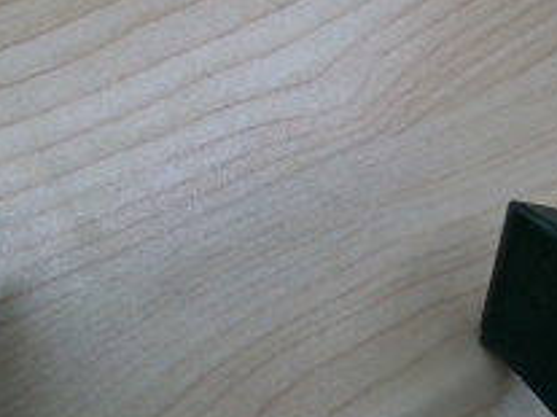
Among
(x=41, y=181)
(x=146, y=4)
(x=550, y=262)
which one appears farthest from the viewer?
(x=146, y=4)

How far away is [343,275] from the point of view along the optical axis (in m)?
0.11

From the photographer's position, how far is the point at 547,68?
0.14 metres

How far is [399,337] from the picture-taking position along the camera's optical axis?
0.11m

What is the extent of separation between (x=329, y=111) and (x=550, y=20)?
5.9 centimetres

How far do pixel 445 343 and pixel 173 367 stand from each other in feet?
0.16

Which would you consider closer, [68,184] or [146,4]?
[68,184]

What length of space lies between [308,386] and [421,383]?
0.02m

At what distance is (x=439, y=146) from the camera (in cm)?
12.5

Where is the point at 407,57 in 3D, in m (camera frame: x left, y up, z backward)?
(-0.027, 0.032, -0.134)

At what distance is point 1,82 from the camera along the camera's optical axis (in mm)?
117

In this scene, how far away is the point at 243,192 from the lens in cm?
11.4

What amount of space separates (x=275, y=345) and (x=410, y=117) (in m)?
0.06

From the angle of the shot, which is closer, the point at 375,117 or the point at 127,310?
the point at 127,310

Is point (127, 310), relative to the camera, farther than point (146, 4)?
No

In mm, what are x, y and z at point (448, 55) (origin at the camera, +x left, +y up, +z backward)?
(-36, 33, -136)

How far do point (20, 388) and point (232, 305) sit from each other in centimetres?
3.9

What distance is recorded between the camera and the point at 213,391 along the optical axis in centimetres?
9.6

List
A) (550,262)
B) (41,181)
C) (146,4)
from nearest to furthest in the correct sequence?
(550,262), (41,181), (146,4)

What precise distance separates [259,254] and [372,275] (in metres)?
0.02

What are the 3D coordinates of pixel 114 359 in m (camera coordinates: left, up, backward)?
(0.028, -0.026, -0.096)

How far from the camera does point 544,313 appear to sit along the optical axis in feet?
0.28

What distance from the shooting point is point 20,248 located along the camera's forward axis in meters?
0.10
